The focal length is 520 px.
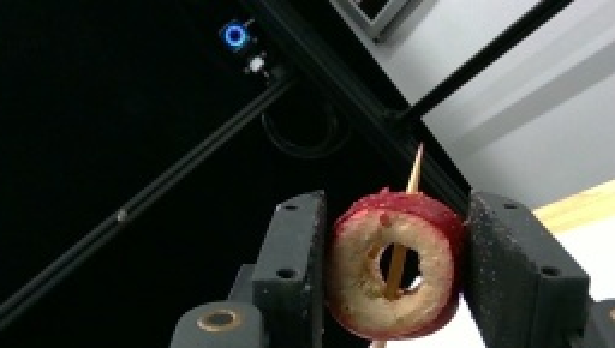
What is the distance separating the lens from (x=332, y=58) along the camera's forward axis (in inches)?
66.57

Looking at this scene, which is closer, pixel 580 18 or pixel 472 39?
pixel 580 18

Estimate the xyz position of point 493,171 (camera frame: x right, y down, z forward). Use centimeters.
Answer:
(71.6, -1.0, 195.0)

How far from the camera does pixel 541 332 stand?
7.3cm

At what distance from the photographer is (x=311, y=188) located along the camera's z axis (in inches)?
66.36

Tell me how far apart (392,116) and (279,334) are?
5.484 ft

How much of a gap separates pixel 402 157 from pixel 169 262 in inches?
31.28

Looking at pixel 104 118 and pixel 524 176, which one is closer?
pixel 104 118

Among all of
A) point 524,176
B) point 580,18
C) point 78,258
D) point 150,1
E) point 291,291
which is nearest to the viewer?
point 291,291

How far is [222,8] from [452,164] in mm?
990

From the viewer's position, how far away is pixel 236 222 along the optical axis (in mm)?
1530

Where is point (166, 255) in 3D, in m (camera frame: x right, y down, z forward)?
(-0.367, 0.218, 1.402)

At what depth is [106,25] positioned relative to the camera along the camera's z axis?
1539mm

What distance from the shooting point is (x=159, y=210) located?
142.5 cm

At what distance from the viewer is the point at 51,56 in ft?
4.74

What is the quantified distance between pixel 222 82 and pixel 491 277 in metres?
1.61

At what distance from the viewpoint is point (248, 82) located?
1693 millimetres
